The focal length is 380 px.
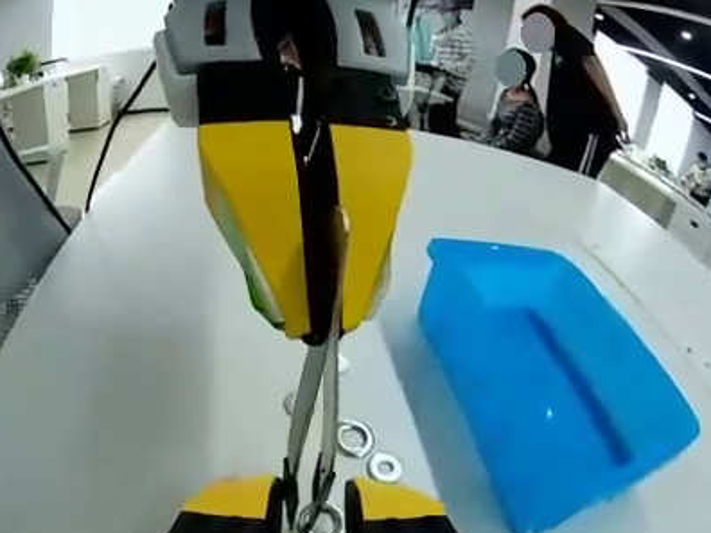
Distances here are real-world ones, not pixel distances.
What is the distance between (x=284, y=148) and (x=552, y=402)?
0.21 metres

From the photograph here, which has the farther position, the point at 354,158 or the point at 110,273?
the point at 110,273

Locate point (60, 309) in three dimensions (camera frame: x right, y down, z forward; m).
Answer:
(-0.183, 0.022, 0.183)

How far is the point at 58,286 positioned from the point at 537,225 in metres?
0.52

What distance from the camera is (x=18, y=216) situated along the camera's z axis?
0.20 metres

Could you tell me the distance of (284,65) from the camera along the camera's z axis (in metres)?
0.09

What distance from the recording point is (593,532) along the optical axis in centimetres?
12.6

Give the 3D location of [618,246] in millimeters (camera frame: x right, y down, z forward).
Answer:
(411, -42, 489)

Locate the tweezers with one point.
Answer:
(315, 390)

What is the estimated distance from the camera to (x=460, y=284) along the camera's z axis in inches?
7.54

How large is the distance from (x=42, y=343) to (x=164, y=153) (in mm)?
360

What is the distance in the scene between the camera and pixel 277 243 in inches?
2.85

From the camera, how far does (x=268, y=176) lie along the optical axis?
0.243ft

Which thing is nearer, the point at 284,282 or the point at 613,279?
the point at 284,282

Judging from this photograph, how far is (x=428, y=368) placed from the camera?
20.6 cm

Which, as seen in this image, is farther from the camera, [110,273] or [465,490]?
[110,273]

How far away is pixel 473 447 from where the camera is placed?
16.5 cm

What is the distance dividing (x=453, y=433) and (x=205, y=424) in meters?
0.12
